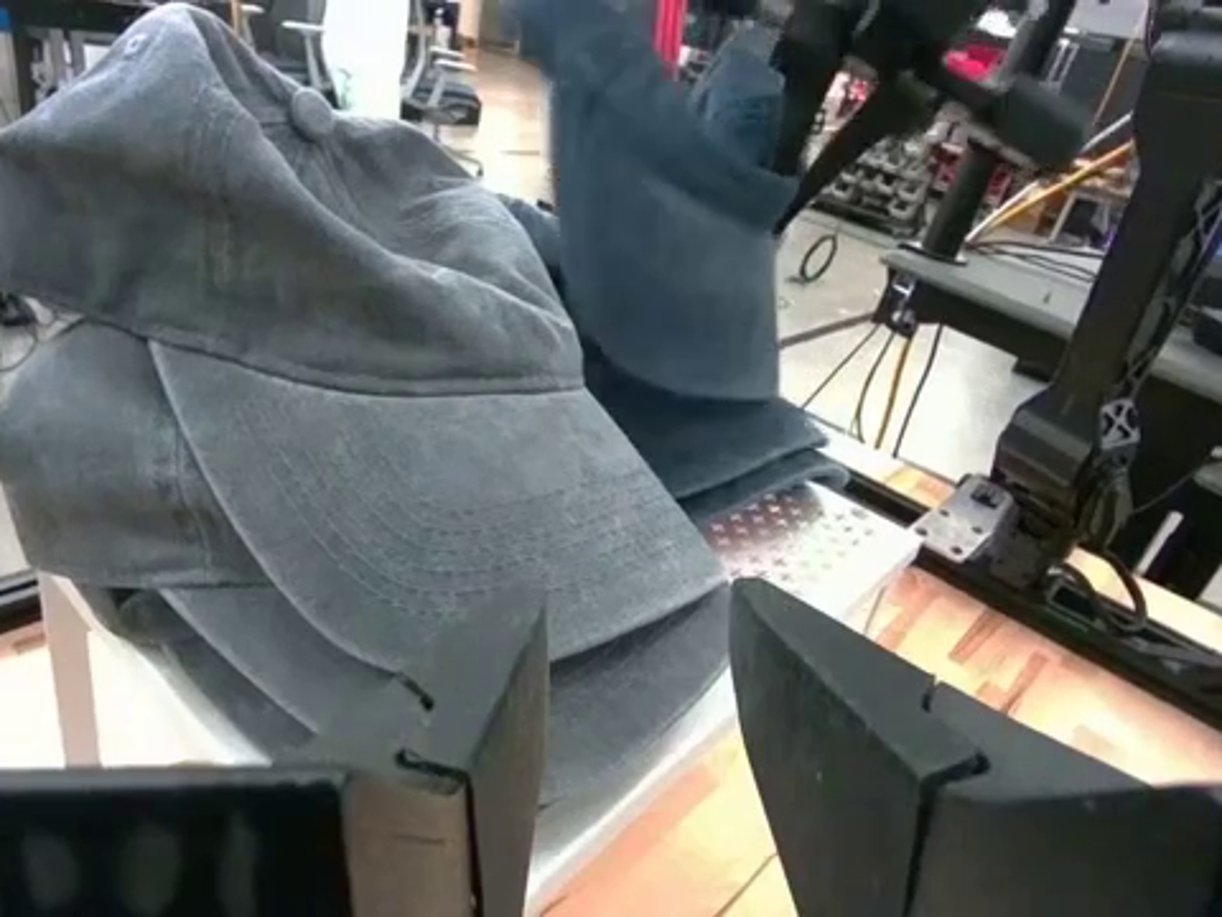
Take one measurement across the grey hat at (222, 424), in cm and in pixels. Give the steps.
Real span ≈ 18.0 cm
Opposite edges: (23, 542), (528, 245)
Apparent span = √((528 - 23)² + (542 - 245)²) = 586 px
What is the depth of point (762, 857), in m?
0.42
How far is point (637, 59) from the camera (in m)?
0.34
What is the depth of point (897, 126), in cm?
35.1
